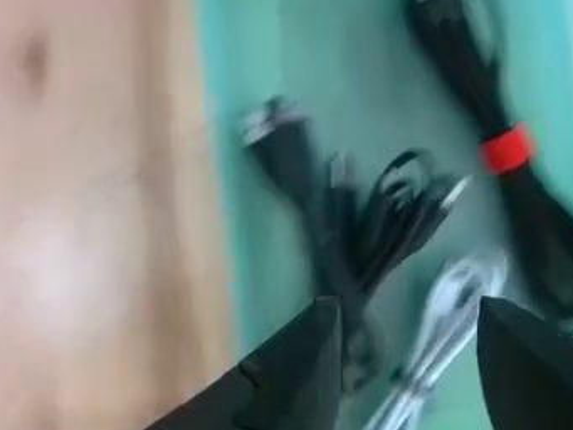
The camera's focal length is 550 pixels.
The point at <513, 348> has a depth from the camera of 8.3 cm.
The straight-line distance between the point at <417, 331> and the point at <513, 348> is 14.9 cm.
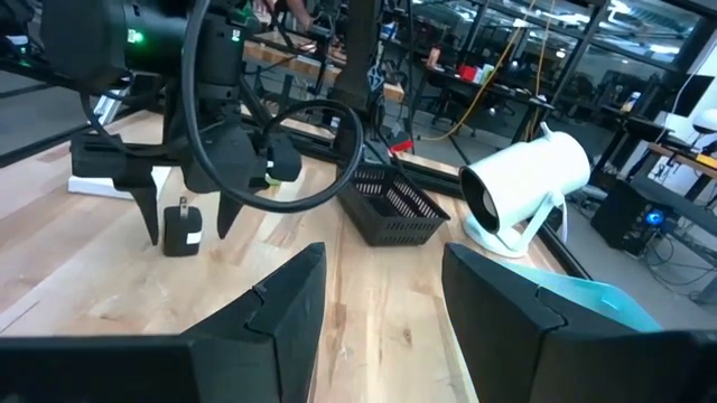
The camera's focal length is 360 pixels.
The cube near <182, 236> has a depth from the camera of 33.5 cm.
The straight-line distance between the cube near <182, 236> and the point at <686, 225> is 372.9 cm.
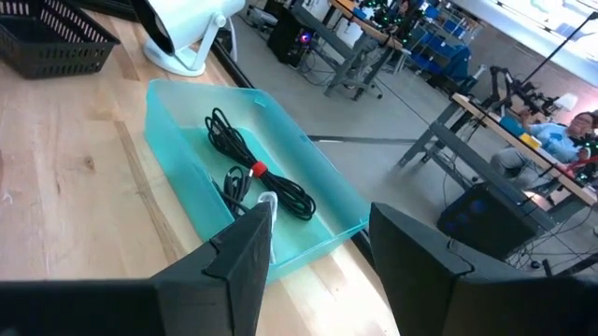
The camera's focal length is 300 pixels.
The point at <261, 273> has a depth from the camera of 8.6 cm.
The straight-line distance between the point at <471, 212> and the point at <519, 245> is 35.5 cm.
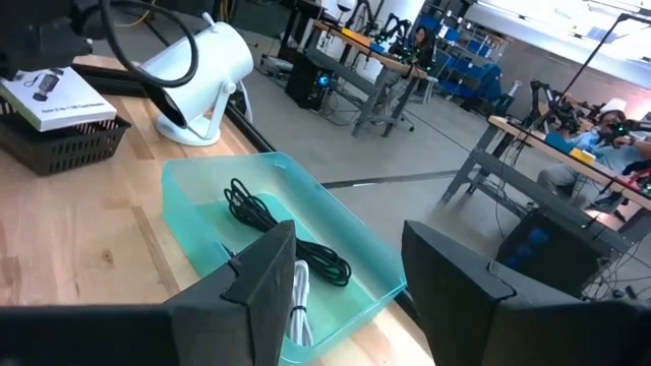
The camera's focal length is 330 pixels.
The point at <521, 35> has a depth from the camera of 451.4 cm.
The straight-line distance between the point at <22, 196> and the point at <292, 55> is 381.7 cm.
